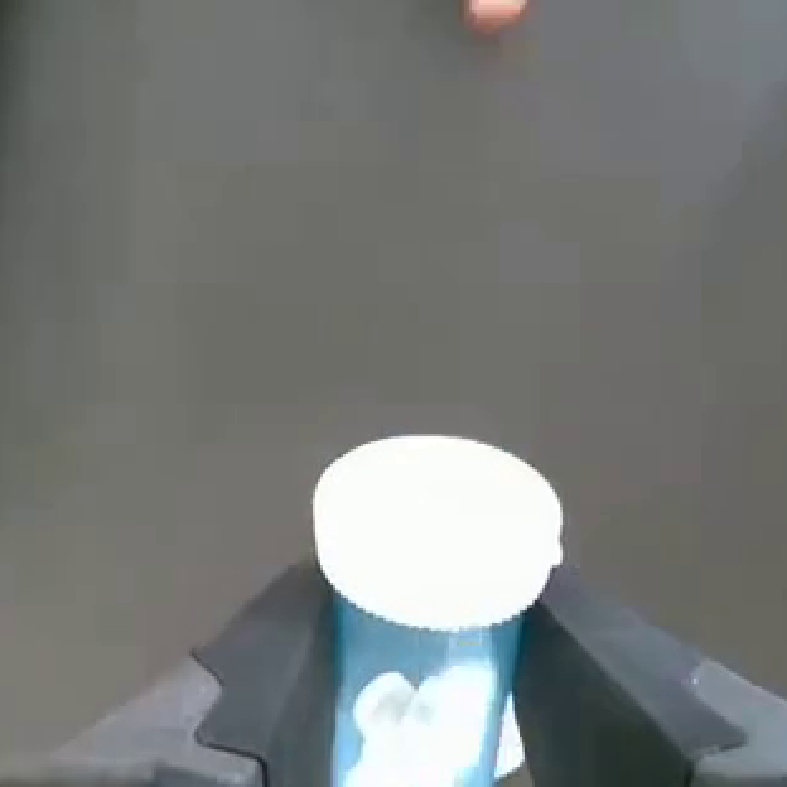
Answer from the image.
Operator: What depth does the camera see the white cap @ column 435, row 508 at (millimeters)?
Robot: Around 93 millimeters
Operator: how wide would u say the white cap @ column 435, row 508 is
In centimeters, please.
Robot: Around 3 centimeters
